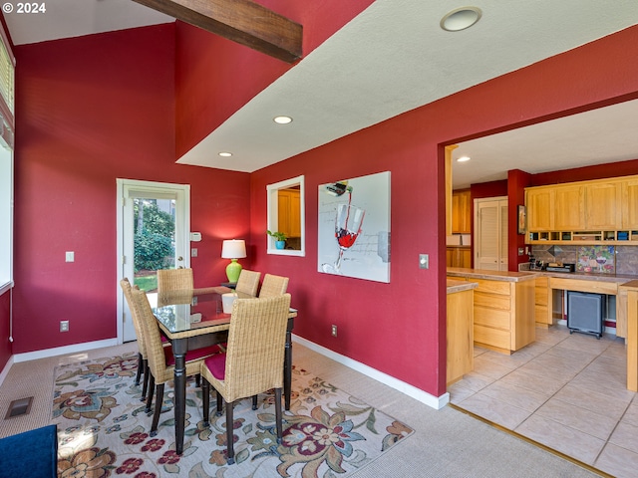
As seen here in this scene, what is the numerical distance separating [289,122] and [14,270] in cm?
335

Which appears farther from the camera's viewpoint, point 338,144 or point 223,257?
point 223,257

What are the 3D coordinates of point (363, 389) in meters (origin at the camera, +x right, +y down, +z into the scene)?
(0.39, 1.32, 2.81)

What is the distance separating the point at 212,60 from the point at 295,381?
10.6ft

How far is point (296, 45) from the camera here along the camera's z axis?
6.15 ft

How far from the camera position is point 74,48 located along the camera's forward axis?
12.4 ft

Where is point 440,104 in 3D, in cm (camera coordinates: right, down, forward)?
(92, -103, 244)

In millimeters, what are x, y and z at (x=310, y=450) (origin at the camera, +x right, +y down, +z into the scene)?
(-53, 1315, 1993)

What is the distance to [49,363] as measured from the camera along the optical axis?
3.40m

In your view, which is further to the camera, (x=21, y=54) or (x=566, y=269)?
(x=566, y=269)

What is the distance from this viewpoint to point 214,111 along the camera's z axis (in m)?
3.08

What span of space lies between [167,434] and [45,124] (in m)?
3.64

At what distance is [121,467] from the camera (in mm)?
1852

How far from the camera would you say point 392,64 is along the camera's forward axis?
1.92 metres

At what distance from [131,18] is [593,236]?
22.6 ft

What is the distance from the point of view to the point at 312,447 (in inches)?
79.6

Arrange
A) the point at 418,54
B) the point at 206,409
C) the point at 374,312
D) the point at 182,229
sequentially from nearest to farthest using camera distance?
the point at 418,54
the point at 206,409
the point at 374,312
the point at 182,229

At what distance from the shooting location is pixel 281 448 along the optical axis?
2008mm

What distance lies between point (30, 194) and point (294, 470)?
3.92 m

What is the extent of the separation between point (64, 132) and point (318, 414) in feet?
13.5

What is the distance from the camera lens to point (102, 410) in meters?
2.45

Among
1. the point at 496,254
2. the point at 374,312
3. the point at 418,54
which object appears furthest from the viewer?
the point at 496,254

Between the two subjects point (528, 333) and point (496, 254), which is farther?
point (496, 254)
